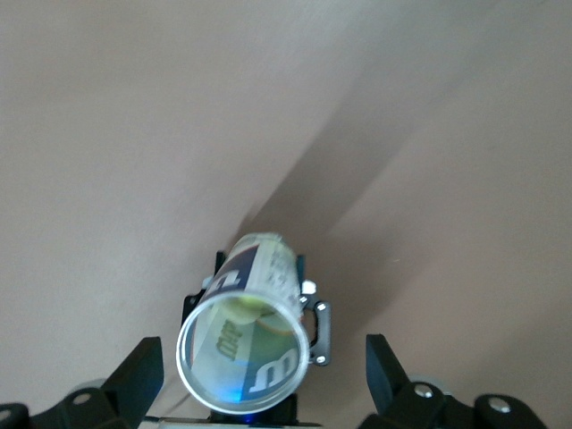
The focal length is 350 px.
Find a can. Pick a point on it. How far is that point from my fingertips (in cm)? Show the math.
Where the fingertips would meet: at (265, 341), depth ≈ 16.4 cm
Can: at (243, 346), depth ≈ 23.4 cm
Forward = object depth - fingertip depth = 23.4 - 16.4 = 7.0 cm
Right of the fingertips ≈ -1.9 cm
Down from the fingertips ≈ 2.9 cm
Straight-line distance = sqrt(forward^2 + right^2 + down^2) = sqrt(7.0^2 + (-1.9)^2 + 2.9^2) = 7.8 cm
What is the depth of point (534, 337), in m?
0.445
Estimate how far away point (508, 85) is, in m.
0.342
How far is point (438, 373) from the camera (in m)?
0.463
